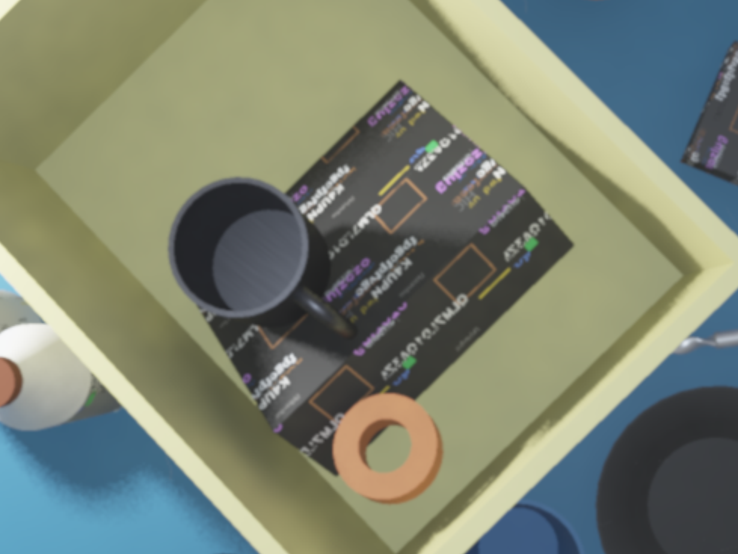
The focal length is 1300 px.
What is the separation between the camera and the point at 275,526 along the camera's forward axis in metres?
0.724

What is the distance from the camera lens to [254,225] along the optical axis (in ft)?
2.629

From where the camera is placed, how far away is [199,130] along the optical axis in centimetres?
93.6

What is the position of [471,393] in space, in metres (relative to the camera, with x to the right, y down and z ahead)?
(0.072, 0.081, 0.908)

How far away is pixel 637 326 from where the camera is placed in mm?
844

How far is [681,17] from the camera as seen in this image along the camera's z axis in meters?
0.902

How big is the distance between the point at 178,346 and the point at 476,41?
283 mm

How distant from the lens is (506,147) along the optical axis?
910 millimetres

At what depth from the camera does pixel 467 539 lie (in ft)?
2.264

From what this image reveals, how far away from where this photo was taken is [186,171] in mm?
937

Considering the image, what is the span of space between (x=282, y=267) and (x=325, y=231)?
49mm

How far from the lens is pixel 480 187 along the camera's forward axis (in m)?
0.768

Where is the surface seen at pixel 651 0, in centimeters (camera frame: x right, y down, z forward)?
(19.9, -19.5, 90.5)

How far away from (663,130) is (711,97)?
4.6 cm

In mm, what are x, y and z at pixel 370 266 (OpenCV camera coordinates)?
(1, -6, 788)

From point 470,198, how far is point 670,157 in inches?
8.03
